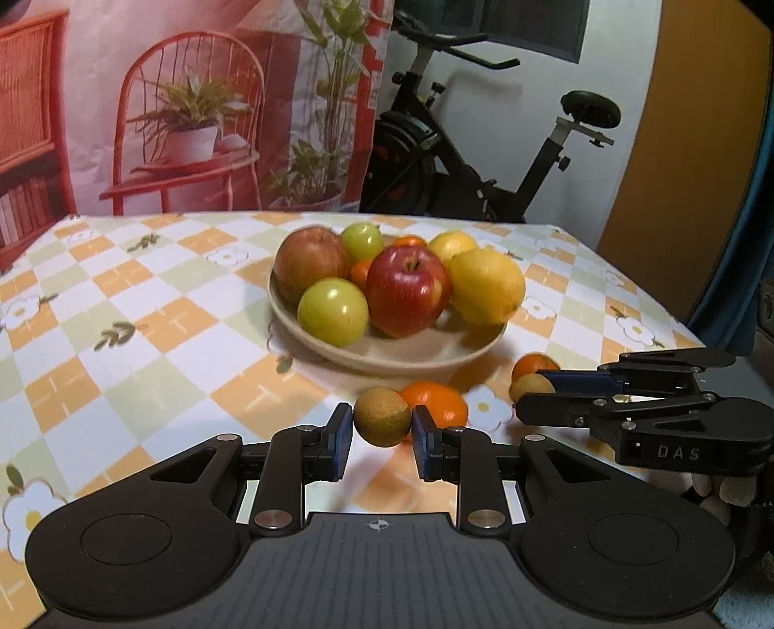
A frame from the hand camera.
Between the green apple located at (332,308) and the red apple located at (407,285), the bigger one in real life is the red apple.
Sliding the red apple located at (407,285) over to the exercise bike located at (404,182) would move it in the image in this vertical direction: up.
Pushing the exercise bike located at (404,182) to the green apple located at (332,308) moves it, in depth from the camera, closer
Pushing the exercise bike located at (404,182) to the red apple located at (407,285) moves it, in depth from the camera, closer
The exercise bike located at (404,182) is the target; the vertical direction the beige plate located at (450,343) needs to travel in the image is up.
Judged by distance to the camera, the exercise bike located at (404,182) versus the beige plate located at (450,343) is farther.
